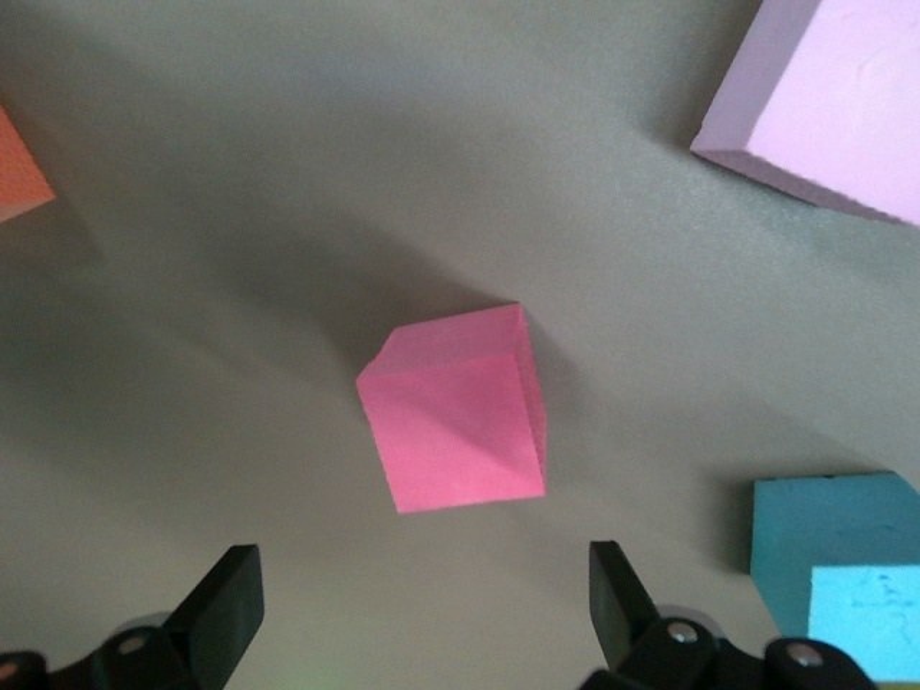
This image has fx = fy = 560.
Query: In this photo, which way must the pink block at x=452, y=398 travel vertically to reach the orange block at x=23, y=186: up or down?
Result: up
Query: Which horizontal direction in the frame leads the pink block at x=452, y=398 to the orange block at x=23, y=186?
Result: left
Query: Would a 0.057 metres advance of the gripper push its fingertips past the spot where they're even with the pink block at x=452, y=398? True or false?
Result: true
Query: gripper goes 0.2 metres forward, fingertips short of the orange block at x=23, y=186? True or false?
Result: false
